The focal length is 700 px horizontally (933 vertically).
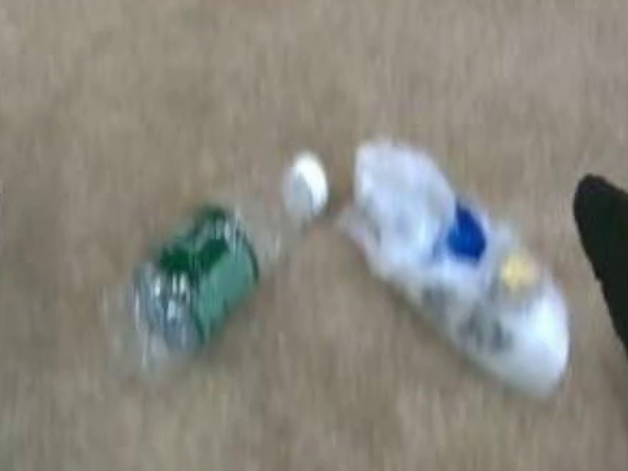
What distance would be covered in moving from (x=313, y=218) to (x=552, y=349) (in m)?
0.164

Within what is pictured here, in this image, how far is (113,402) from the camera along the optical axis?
0.417 m

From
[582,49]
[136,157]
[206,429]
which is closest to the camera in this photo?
[206,429]

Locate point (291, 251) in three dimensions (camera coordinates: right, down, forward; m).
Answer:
(-0.018, 0.008, 0.486)

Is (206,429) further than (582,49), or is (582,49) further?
(582,49)

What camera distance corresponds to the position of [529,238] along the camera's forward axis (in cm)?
51.2

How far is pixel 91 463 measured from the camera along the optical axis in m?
0.397

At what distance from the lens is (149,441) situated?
1.338 feet

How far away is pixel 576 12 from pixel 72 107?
1.479 ft

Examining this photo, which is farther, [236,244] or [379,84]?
[379,84]

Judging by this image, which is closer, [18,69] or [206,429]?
[206,429]

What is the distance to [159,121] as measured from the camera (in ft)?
1.754

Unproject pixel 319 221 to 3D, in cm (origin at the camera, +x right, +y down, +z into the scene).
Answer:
(0.1, -0.8, 49.9)

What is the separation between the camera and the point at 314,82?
57.4 centimetres

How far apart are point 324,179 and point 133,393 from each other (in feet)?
0.565

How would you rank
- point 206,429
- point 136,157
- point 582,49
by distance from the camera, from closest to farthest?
point 206,429 → point 136,157 → point 582,49

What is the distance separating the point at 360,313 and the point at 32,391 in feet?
0.703

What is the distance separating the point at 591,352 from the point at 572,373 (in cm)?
2.0

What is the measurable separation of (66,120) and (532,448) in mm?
374

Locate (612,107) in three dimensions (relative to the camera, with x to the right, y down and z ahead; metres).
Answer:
(0.239, -0.079, 0.591)

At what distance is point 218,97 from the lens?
554mm

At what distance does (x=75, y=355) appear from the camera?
1.407 feet

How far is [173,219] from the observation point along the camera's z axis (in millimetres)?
489
